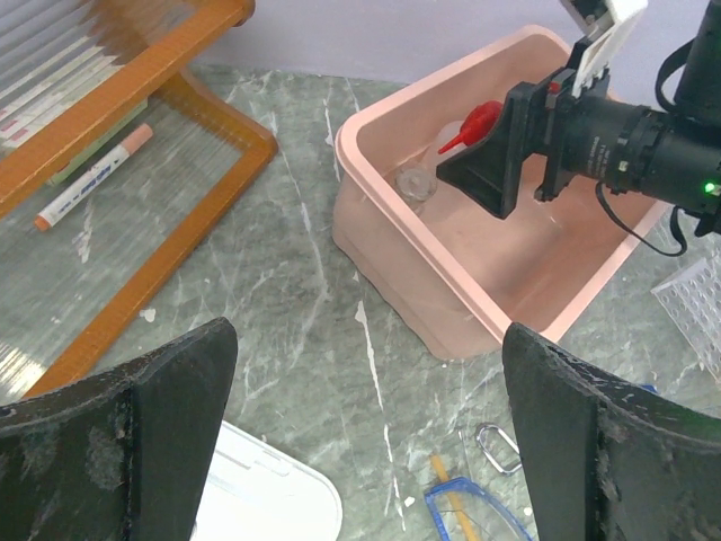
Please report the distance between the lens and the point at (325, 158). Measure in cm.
50.8 centimeters
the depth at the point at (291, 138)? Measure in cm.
50.6 centimeters
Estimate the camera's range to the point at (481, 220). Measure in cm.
53.0 centimeters
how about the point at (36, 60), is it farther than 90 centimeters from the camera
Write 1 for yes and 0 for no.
0
